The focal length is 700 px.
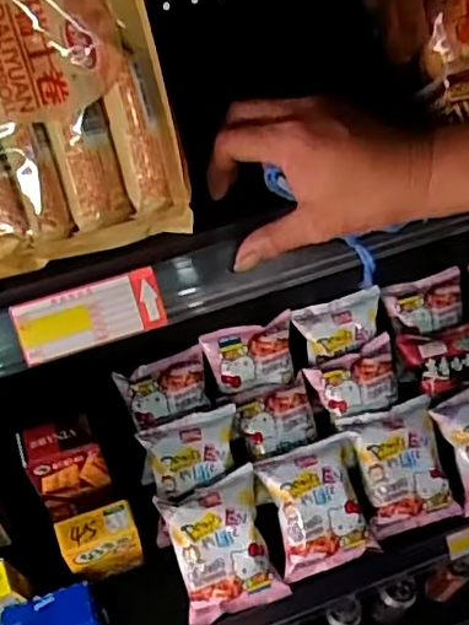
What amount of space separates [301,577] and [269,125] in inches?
25.68

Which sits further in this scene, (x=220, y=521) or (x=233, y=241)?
(x=220, y=521)

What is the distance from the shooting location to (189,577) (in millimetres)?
855

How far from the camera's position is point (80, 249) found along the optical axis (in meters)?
0.440

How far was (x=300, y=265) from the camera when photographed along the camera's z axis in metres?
0.482

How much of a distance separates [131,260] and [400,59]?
24.0 cm

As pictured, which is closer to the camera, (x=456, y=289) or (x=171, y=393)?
(x=171, y=393)

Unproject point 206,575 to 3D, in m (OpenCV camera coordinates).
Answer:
(-0.035, 0.335, 0.854)

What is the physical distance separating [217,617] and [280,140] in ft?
2.150

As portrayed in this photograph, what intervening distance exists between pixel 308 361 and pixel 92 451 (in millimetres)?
368

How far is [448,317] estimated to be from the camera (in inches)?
42.22

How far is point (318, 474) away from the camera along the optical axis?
91.1cm

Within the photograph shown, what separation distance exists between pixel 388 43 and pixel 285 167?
0.169 meters

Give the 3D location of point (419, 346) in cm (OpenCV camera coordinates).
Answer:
(26.6, 5.3, 102.0)

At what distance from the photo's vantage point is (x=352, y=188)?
42.7cm

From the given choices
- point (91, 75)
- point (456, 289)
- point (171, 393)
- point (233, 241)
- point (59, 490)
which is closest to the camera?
point (91, 75)

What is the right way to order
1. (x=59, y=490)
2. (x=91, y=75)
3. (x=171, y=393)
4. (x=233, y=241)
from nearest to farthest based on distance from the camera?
1. (x=91, y=75)
2. (x=233, y=241)
3. (x=59, y=490)
4. (x=171, y=393)

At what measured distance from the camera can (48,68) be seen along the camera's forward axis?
0.405 meters

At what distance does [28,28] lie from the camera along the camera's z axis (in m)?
0.399

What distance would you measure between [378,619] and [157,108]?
3.322ft

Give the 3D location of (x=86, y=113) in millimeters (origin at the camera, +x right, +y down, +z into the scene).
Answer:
(-86, -113, 420)

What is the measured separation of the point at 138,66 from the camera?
0.418 metres

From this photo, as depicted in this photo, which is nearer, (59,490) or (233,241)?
(233,241)
